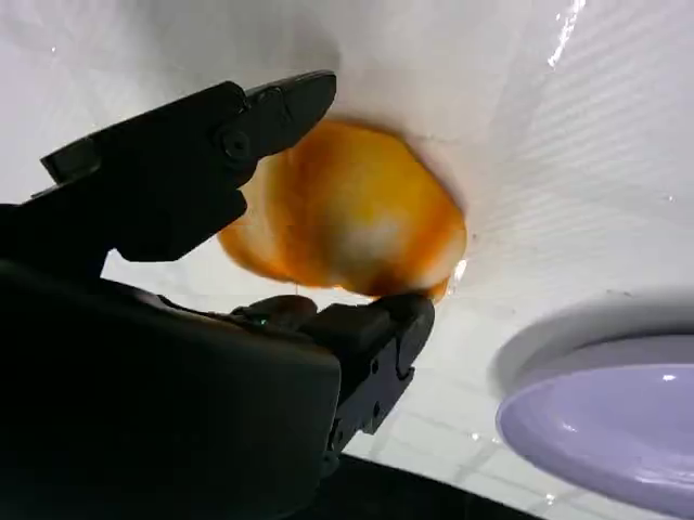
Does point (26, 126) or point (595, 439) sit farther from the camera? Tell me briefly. Point (595, 439) is the farther one.
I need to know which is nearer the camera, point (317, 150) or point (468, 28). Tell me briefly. Going with point (468, 28).
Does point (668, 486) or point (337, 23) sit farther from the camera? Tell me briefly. Point (668, 486) is further away.
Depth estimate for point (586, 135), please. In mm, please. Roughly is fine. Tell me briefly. Roughly 134 mm from the viewpoint.
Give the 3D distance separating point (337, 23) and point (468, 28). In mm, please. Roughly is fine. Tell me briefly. Best guess: 40 mm.
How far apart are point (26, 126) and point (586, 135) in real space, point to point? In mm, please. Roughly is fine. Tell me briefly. I get 260 mm.
